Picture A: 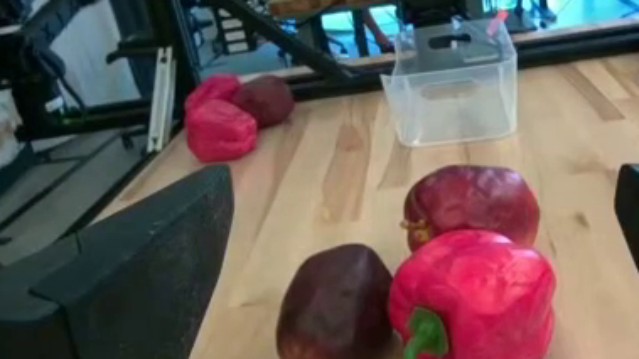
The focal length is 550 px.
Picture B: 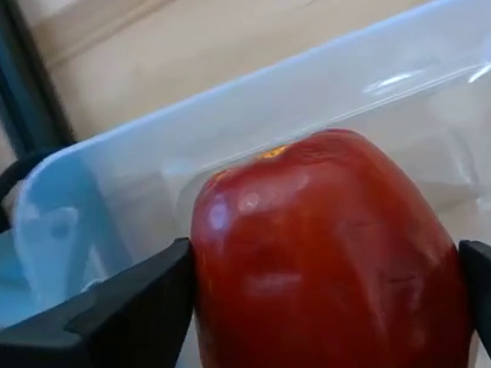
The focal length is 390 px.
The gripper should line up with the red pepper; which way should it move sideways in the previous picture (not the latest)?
Right
